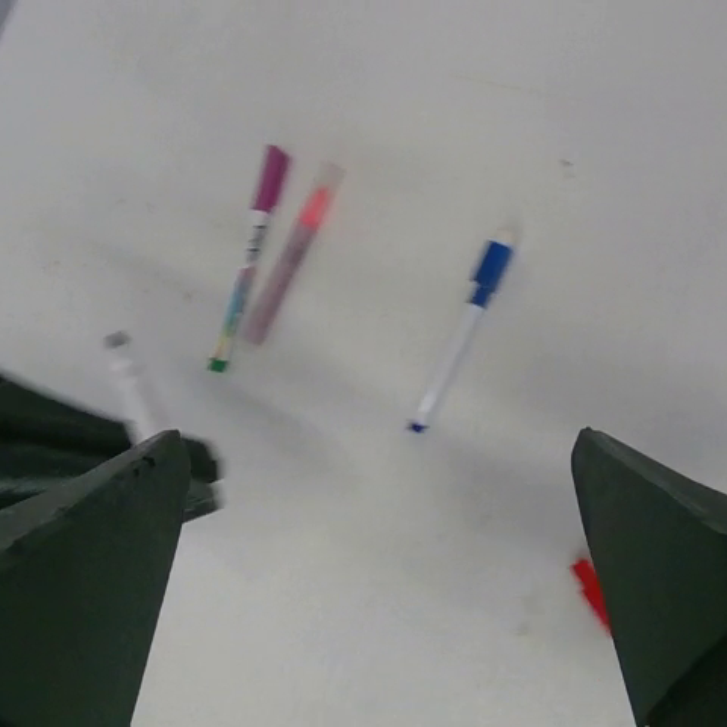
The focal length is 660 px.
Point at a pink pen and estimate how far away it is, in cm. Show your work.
Location: (305, 230)
Opposite edges: (250, 342), (335, 166)
Size in the image = √((335 - 250)² + (342 - 166)²) = 195 px
Real size ≈ 11.5 cm
Distance from the camera = focal length × real size / size in the image = 660 × 11.5 / 195 = 38.9 cm
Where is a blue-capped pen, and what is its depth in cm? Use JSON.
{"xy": [488, 273], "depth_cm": 32.7}
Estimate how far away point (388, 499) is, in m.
0.338
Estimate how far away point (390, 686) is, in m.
0.320
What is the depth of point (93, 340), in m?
0.433
